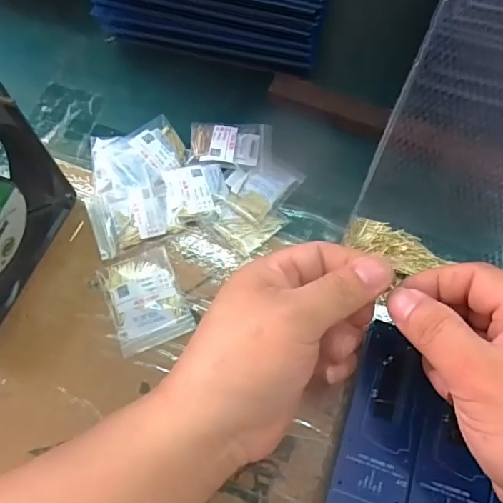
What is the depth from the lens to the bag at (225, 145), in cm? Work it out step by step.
Opposite edges: (190, 144), (271, 146)
Actual size parallel to the image plane ≈ 5.8 cm
Size in the image = sqrt((271 - 190)^2 + (146 - 144)^2) = 81 px
Focal length ≈ 470 px
Depth = focal length * actual size / size in the image = 470 * 5.8 / 81 = 33.7 cm
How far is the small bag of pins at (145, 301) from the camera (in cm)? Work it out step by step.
Opposite edges: (125, 259), (160, 345)
Actual size parallel to the image plane ≈ 5.8 cm
Size in the image = sqrt((160 - 125)^2 + (345 - 259)^2) = 93 px
Depth = focal length * actual size / size in the image = 470 * 5.8 / 93 = 29.3 cm
